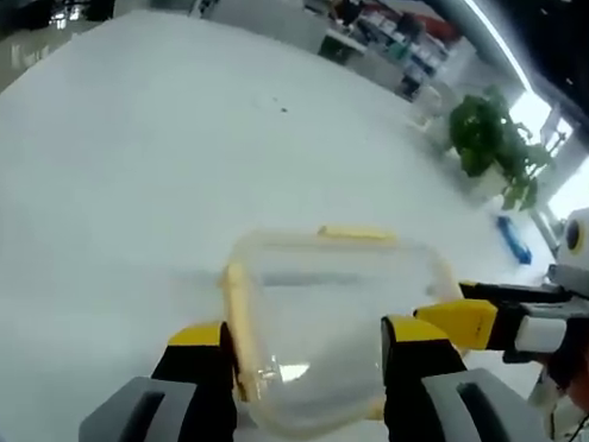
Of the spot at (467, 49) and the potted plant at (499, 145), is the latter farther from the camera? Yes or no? No
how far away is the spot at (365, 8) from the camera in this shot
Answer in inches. Around 118.6 in
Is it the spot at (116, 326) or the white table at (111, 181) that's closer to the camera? The spot at (116, 326)
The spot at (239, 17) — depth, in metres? Around 0.676 m
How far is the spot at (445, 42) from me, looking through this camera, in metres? Around 3.444 m
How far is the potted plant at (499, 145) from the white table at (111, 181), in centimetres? Around 75.0 cm
